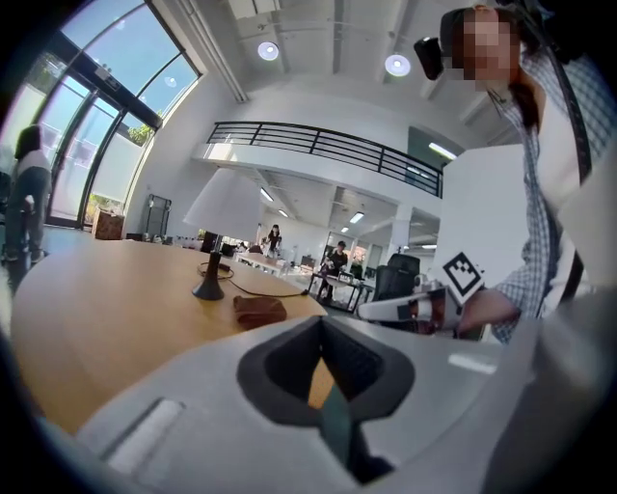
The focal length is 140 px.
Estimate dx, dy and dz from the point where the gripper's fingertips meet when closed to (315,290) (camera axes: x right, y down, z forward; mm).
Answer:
(47, 907, 2854)

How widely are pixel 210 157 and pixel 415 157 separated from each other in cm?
491.2

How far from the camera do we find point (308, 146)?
2.700 m

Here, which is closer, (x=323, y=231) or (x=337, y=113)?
(x=337, y=113)

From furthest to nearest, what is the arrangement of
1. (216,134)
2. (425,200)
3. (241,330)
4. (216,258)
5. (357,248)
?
(357,248) → (216,134) → (425,200) → (216,258) → (241,330)

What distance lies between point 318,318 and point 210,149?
438.1cm

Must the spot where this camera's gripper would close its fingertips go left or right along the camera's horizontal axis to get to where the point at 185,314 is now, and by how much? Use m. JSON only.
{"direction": "left", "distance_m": 0.287}

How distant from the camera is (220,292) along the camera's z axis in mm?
367

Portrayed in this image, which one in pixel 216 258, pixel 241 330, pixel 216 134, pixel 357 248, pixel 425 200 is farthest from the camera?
pixel 357 248

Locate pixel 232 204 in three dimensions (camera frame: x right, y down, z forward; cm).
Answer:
(-19.0, -9.8, 30.9)

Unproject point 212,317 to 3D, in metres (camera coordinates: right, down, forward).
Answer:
(-0.230, 0.166, 0.271)

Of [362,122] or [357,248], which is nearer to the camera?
[362,122]

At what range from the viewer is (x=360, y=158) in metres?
2.620

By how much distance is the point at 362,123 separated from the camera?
2605mm

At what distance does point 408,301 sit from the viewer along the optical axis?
16.7 cm

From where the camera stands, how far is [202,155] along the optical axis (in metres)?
2.694

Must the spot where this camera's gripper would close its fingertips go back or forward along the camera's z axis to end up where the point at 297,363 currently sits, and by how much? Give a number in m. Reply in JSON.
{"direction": "back", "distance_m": 0.037}

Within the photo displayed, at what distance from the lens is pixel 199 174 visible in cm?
306.9

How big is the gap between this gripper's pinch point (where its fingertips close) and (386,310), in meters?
0.116

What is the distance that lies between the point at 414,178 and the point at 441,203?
0.755 meters

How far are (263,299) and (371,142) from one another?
3.500m

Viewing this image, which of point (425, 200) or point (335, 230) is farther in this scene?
point (335, 230)

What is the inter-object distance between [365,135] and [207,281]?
3.662 m

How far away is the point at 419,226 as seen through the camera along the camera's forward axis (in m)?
3.286

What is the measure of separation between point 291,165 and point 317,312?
282.1cm

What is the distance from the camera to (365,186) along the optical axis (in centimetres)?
249.0

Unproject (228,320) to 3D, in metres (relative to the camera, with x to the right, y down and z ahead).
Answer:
(-0.197, 0.175, 0.284)
